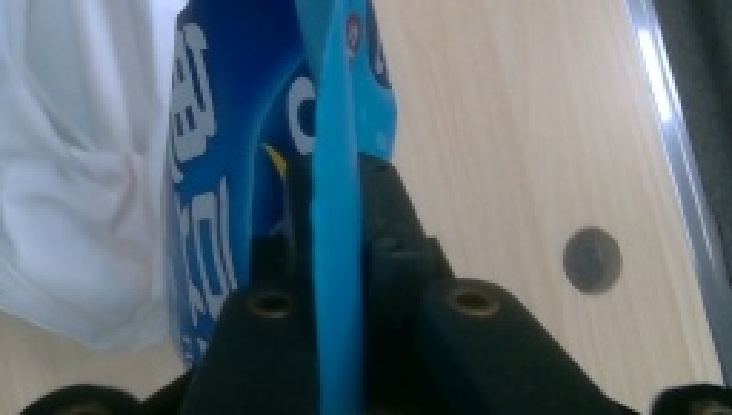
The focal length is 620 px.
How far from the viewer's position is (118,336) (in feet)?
1.128

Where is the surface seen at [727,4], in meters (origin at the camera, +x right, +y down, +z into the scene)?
(0.728, -0.416, 1.345)

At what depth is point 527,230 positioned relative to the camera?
1.555 feet

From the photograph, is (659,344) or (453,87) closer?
(453,87)

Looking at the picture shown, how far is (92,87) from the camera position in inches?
14.55

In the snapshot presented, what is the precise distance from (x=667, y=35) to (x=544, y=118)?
0.978 metres

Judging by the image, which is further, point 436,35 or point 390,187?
point 436,35

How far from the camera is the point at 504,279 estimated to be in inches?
18.42

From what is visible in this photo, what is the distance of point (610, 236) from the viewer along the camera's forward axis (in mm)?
497

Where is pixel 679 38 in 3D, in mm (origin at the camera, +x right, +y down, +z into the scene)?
(614, -338, 1305)

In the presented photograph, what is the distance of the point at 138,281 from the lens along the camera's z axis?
359 mm

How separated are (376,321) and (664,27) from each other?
1.400 meters

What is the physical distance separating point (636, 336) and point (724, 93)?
102.7 cm

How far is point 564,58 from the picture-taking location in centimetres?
48.6

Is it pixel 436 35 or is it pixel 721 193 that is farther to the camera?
pixel 721 193

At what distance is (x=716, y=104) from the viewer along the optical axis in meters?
1.326

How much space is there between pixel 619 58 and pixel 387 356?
0.480 meters
